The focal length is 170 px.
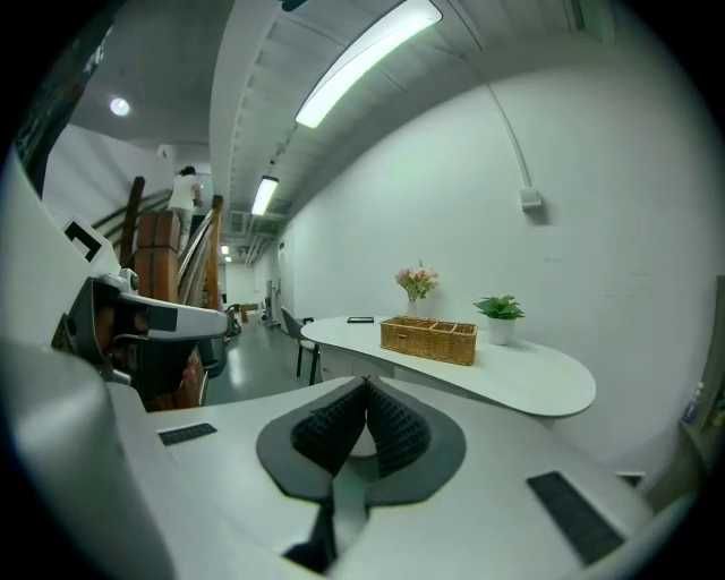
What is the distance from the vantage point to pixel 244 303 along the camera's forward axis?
420.5 cm

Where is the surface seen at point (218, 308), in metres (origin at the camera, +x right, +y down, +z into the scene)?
(-2.246, 0.255, 2.138)

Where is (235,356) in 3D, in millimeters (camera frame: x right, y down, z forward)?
(-1987, 980, 2156)

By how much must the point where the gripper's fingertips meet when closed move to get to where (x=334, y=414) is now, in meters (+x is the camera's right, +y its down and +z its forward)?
(-0.009, 0.009, -0.031)

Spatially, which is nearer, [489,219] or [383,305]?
[489,219]

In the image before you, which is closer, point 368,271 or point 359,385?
point 359,385

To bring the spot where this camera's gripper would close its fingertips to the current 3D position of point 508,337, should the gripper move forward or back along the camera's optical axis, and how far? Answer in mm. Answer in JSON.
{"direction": "forward", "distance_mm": 418}

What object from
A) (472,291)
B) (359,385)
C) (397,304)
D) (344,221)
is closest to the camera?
(359,385)

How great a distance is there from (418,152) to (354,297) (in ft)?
4.062

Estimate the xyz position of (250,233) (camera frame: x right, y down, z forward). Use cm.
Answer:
(-287.3, -145.4, 371.9)

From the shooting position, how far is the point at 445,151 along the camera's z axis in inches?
31.60

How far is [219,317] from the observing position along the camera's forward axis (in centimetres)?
13.7

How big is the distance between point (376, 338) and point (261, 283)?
4.744 meters

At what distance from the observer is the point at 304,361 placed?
2.145 meters

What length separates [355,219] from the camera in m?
1.474

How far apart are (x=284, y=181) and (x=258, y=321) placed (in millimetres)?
3768

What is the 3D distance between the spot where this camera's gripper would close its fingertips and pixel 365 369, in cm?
70.8

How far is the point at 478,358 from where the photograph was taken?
466 mm

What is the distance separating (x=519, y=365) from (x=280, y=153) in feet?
8.915

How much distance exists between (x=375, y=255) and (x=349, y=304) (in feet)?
1.760

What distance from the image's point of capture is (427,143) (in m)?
0.881

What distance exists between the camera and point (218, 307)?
2.136m

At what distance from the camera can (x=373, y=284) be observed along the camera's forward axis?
52.53 inches

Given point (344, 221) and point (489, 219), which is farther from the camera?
point (344, 221)

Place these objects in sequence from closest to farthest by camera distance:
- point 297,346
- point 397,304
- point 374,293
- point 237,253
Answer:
1. point 397,304
2. point 374,293
3. point 297,346
4. point 237,253

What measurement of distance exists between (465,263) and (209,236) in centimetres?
310.9

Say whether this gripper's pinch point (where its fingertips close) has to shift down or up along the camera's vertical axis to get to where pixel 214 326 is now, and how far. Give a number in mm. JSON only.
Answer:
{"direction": "up", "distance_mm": 20}
